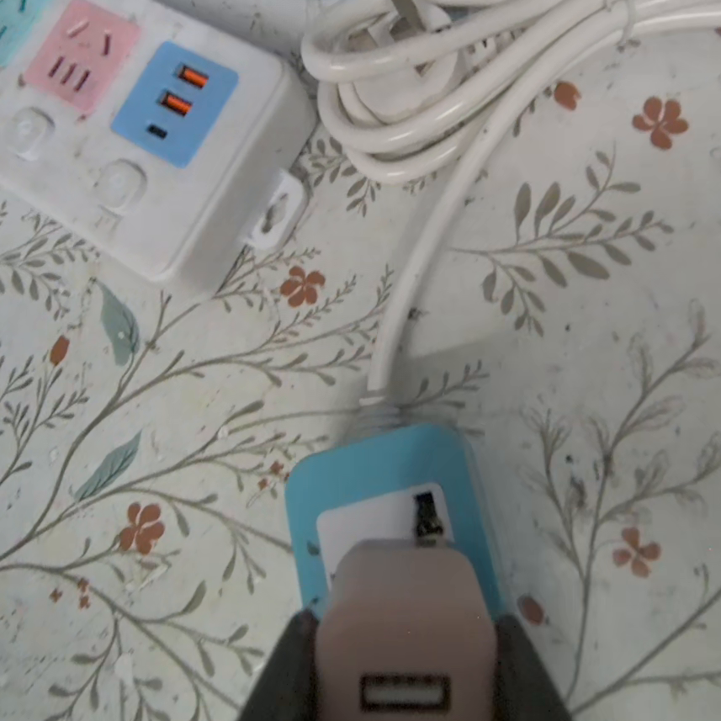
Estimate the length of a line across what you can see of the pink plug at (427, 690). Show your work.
Actual size ≈ 2.4 cm
Opposite edges: (317, 690), (494, 690)
Apparent size = 494 - 317 = 177 px
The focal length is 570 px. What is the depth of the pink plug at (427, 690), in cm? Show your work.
Depth = focal length · actual size / apparent size = 570 · 2.4 / 177 = 7.7 cm
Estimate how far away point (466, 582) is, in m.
0.089
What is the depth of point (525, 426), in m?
0.171
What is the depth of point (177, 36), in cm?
18.6
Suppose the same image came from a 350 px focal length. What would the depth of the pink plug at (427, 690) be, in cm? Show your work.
Depth = focal length · actual size / apparent size = 350 · 2.4 / 177 = 4.7 cm
